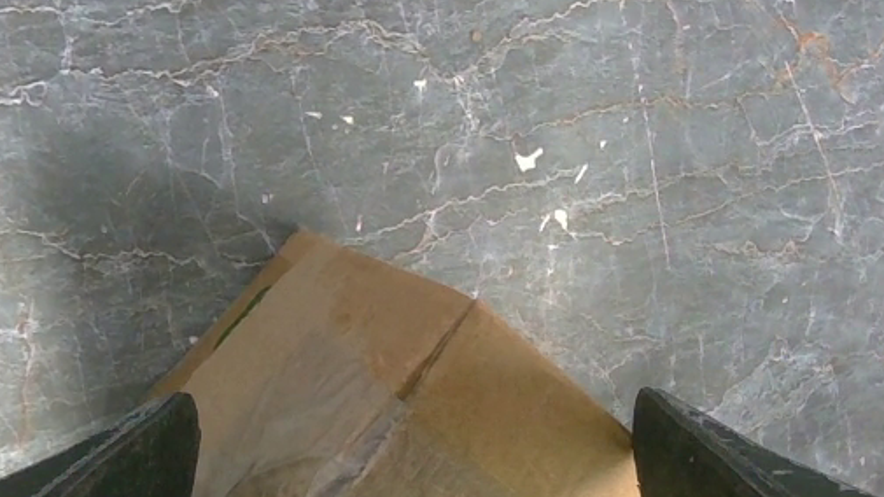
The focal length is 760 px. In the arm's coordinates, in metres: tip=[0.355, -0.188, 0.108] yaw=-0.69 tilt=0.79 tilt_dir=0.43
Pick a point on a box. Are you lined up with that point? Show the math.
Box: pixel (420, 489)
Where the gripper would land if lowered straight down: (411, 410)
Error right in the picture ≈ -0.005 m
Error up in the picture ≈ -0.009 m
Picture right, in the arm's axes = (cos(yaw), sin(yaw)) = (cos(-0.69), sin(-0.69)) = (0.771, -0.637)
Picture up, in the arm's axes = (-sin(yaw), cos(yaw)) = (0.637, 0.771)
Move = error right * picture right + error up * picture up = -0.005 * (0.771, -0.637) + (-0.009) * (0.637, 0.771) = (-0.010, -0.004) m
Target = tip + move = (0.355, -0.188) + (-0.010, -0.004) = (0.345, -0.192) m
Distance to move = sqrt((-0.010)^2 + (-0.004)^2) = 0.011 m
Lined up (within 0.02 m)? 0.011 < 0.02, so yes
